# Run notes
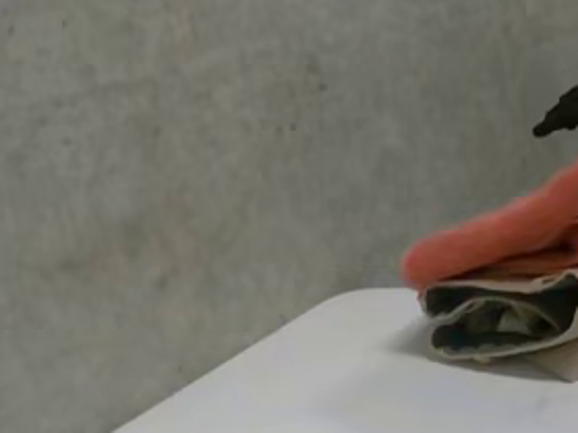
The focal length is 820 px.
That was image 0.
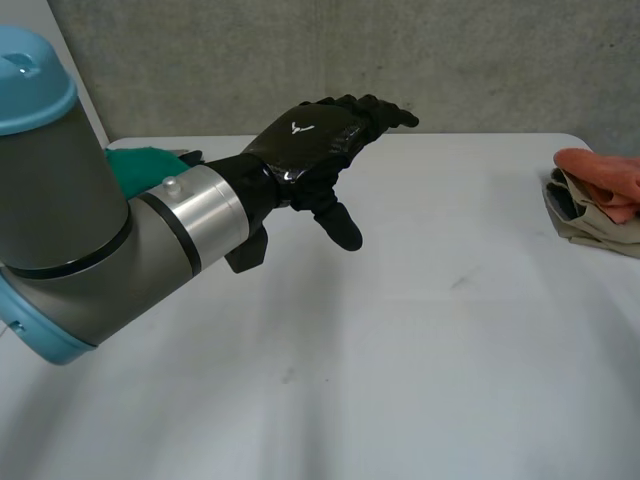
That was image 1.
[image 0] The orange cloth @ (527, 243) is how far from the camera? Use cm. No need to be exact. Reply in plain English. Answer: About 60 centimetres from the camera.
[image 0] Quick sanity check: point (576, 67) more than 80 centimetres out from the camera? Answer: yes
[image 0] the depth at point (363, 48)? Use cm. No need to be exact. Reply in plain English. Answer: 107 centimetres, roughly.
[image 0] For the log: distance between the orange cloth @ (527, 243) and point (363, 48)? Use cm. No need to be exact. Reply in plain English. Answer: 53 centimetres or so.
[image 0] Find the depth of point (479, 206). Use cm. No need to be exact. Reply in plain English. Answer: I'd estimate 124 centimetres.
